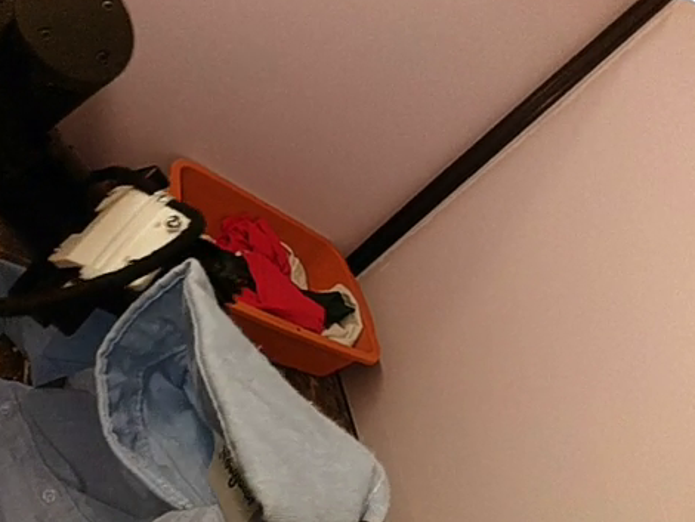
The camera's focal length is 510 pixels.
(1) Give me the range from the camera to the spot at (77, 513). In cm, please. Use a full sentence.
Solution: Relative to the camera, the spot at (77, 513) sits at a depth of 33.3 cm.
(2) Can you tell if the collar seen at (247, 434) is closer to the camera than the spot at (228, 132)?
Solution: Yes
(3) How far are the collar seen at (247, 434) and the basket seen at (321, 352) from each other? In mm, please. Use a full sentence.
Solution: The estimated distance from the basket seen at (321, 352) to the collar seen at (247, 434) is 641 mm.
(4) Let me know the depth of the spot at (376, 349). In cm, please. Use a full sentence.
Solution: The distance from the camera to the spot at (376, 349) is 79.0 cm.
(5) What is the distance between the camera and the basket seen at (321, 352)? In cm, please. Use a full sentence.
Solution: The camera is separated from the basket seen at (321, 352) by 72.6 cm.
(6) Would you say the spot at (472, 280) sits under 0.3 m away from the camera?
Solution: No
